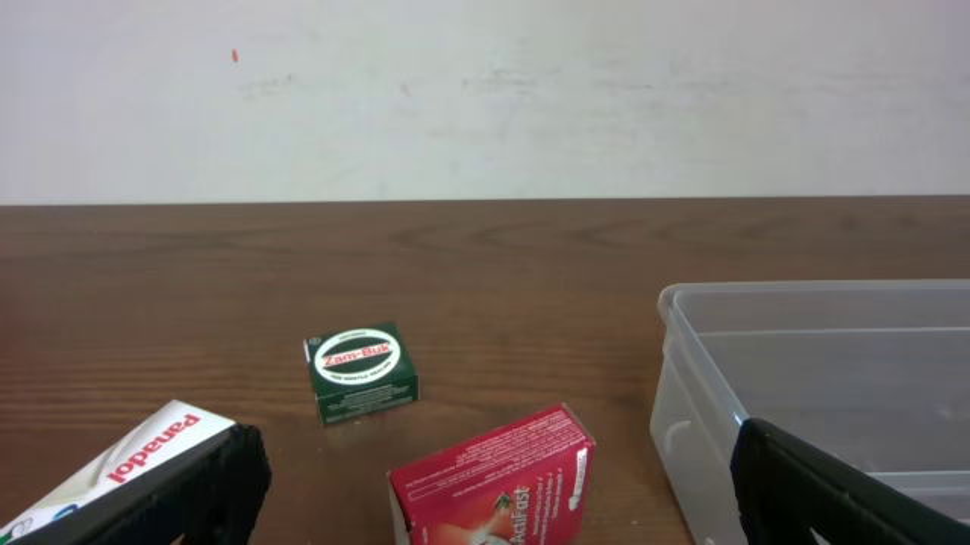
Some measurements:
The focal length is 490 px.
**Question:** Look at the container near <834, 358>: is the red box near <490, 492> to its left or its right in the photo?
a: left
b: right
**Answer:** a: left

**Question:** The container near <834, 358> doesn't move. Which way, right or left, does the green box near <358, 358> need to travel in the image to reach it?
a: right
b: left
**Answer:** a: right

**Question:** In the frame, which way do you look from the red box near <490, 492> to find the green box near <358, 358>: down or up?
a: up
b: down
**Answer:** a: up

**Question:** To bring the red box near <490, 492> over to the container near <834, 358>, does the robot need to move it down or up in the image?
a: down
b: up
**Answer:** b: up

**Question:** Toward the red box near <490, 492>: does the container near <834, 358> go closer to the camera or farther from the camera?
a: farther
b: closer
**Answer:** b: closer

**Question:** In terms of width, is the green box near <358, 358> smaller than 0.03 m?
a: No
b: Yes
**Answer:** a: No

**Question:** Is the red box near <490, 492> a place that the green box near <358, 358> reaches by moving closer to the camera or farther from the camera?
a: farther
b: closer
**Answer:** b: closer

